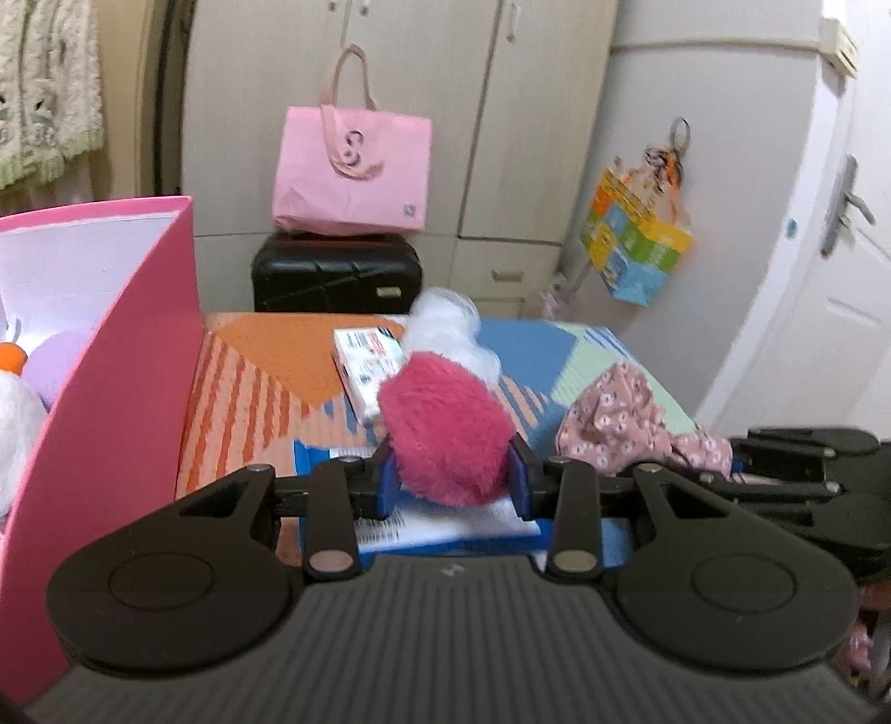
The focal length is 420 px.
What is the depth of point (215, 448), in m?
0.20
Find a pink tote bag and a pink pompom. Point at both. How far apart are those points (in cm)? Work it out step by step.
Pink tote bag: pixel (354, 172), depth ≈ 78.0 cm
Pink pompom: pixel (450, 428), depth ≈ 13.3 cm
Difference in the image plane ≈ 42.3 cm
Depth difference = 78.0 - 13.3 = 64.7 cm
Straight-line distance = sqrt(difference in the image plane^2 + depth difference^2) = sqrt(42.3^2 + 64.7^2) = 77.3 cm
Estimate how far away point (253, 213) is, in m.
0.86
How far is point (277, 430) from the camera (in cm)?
22.4
